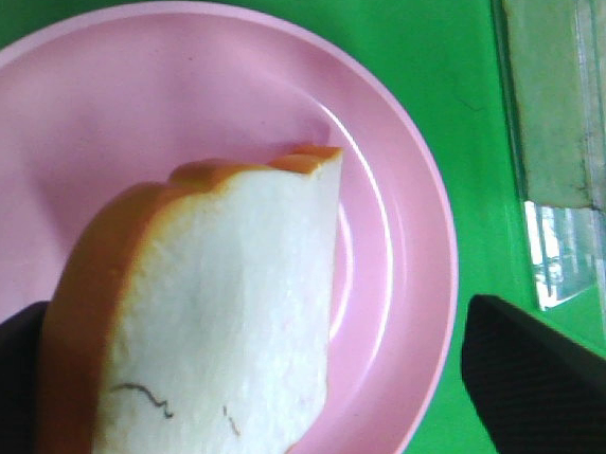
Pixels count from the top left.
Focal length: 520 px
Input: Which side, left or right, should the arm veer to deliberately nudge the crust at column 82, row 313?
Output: Left.
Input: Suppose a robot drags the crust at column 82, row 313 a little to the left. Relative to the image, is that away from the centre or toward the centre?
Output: Away from the centre.
